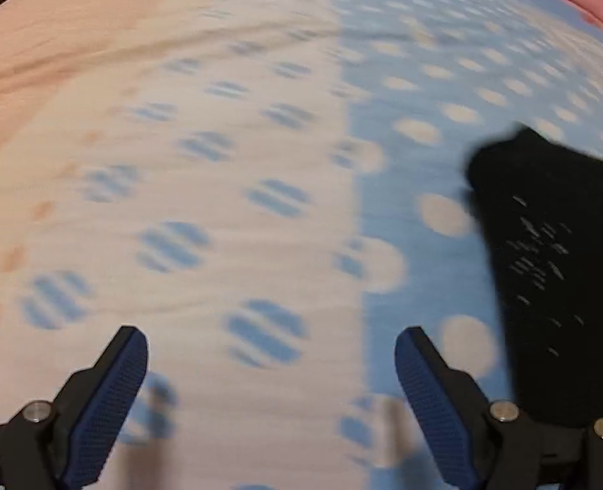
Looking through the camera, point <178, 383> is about thirteen centimetres away.
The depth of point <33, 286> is fourteen centimetres.
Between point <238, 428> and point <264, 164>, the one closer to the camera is point <238, 428>.
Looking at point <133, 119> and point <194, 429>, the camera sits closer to point <194, 429>.
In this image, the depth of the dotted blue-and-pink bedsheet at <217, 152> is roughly twenty-one centimetres.
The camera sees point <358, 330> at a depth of sixteen centimetres.
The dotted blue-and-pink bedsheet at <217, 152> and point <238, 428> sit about fifteen centimetres from each other.
